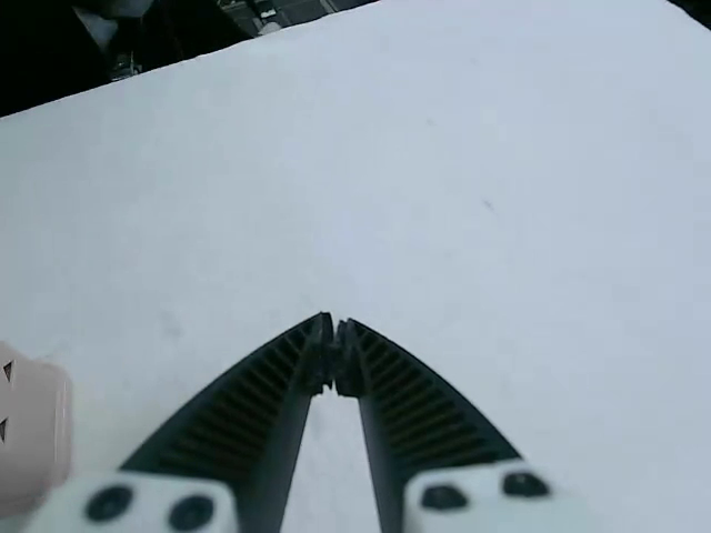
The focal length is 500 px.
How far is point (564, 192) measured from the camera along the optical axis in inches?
12.81

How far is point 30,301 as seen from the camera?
0.305 metres

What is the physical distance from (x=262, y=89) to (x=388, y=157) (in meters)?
0.127

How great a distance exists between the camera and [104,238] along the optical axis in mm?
328

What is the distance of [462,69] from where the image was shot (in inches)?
15.73

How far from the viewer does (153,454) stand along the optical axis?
0.084 metres

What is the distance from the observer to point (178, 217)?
1.096 ft

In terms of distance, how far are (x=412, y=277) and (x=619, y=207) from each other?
140mm

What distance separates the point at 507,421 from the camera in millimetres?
249

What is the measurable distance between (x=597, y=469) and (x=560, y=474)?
1.8cm

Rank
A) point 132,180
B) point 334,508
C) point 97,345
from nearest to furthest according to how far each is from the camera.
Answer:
1. point 334,508
2. point 97,345
3. point 132,180

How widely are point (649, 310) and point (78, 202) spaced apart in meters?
0.367

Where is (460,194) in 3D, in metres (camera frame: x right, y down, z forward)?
(0.061, -0.048, 0.330)

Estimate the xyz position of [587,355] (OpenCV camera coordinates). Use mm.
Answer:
(116, 47, 265)

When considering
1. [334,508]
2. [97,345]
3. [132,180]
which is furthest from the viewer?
[132,180]

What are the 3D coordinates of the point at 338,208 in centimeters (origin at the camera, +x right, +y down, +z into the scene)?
(-1.9, -3.9, 33.0)

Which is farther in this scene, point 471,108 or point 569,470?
point 471,108

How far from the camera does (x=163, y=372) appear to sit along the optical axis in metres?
0.274

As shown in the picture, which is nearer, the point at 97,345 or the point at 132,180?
the point at 97,345

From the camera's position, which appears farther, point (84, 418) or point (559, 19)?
point (559, 19)

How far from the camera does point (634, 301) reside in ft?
0.919

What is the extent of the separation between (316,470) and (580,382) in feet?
0.460

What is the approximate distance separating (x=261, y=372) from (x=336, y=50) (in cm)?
37.2
